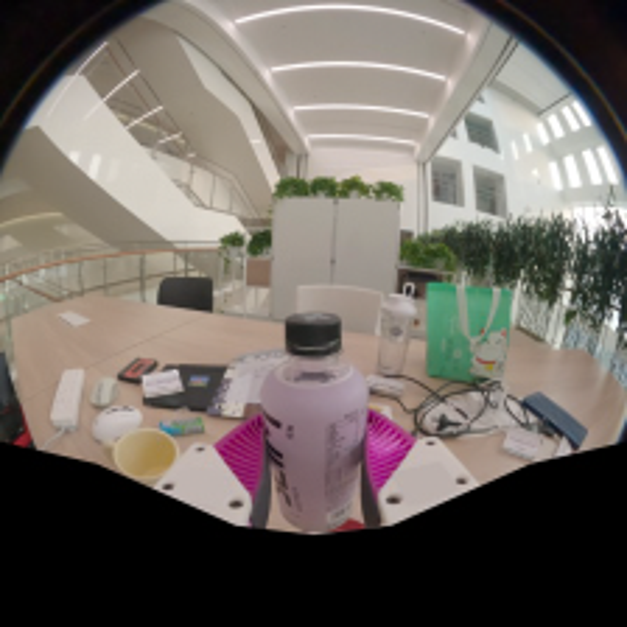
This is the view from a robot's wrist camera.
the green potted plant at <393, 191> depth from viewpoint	2663 millimeters
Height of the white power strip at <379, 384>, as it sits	18 millimeters
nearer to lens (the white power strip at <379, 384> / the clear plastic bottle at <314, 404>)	the clear plastic bottle
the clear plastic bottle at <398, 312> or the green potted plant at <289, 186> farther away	the green potted plant
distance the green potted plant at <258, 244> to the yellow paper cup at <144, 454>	3171 millimeters
